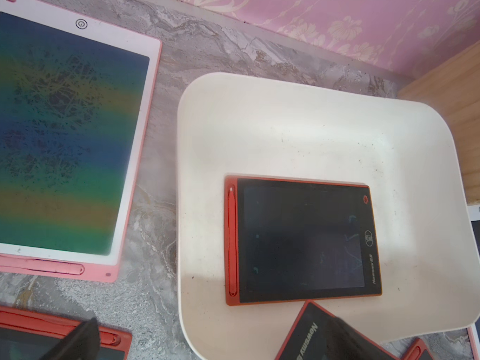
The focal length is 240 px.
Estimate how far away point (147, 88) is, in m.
0.293
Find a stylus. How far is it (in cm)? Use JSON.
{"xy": [5, 318], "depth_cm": 21.9}
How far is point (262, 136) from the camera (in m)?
0.325
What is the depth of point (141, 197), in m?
0.272
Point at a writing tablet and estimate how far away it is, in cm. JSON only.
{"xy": [299, 228], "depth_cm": 30.6}
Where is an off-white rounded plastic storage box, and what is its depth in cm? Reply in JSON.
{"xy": [255, 126], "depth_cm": 32.1}
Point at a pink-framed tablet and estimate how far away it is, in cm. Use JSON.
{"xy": [23, 195], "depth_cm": 23.9}
